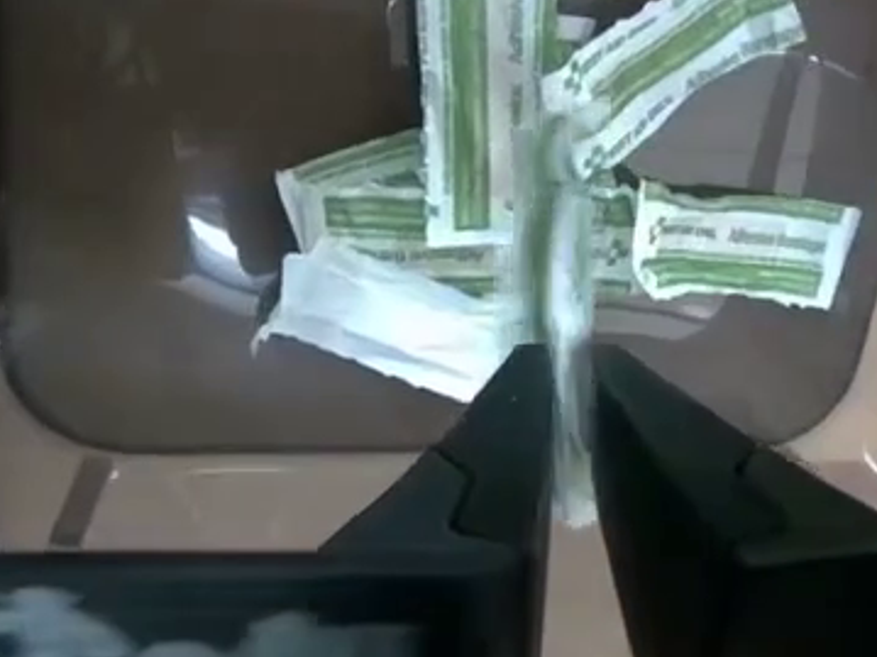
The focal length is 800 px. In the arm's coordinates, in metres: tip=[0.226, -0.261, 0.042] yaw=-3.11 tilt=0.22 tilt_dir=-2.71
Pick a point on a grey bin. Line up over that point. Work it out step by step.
Grey bin: at (221, 1)
Where the gripper would land: (526, 302)
Gap right in the picture ~ -0.050 m
Gap up in the picture ~ 0.054 m
Picture right, in the arm's axes = (cos(yaw), sin(yaw)) = (cos(-3.11), sin(-3.11)) = (-1.000, -0.032)
Picture up, in the arm's axes = (-sin(yaw), cos(yaw)) = (0.032, -1.000)
Move = gap right * picture right + gap up * picture up = -0.050 * (-1.000, -0.032) + 0.054 * (0.032, -1.000) = (0.052, -0.052) m
Goal = tip + move = (0.226, -0.261) + (0.052, -0.052) = (0.278, -0.313) m
Length of the move = sqrt(0.052**2 + (-0.052)**2) = 0.074 m
Lined up before moving (within 0.02 m)? 0.074 >= 0.02, so no
